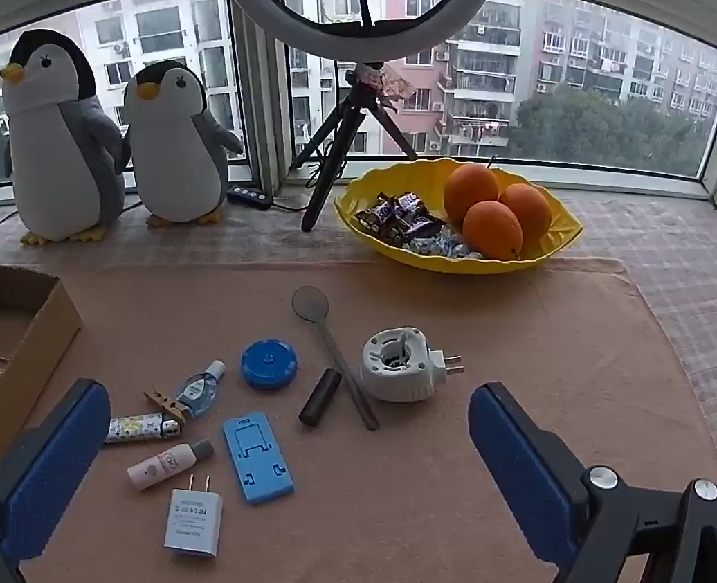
the point at (509,266) depth (millimeters): 434
the point at (220,248) → the point at (221,92) length (millimeters): 230
measured depth of the point at (434,136) (millimeters): 629
camera-to-point at (412,433) distance (millimeters): 340
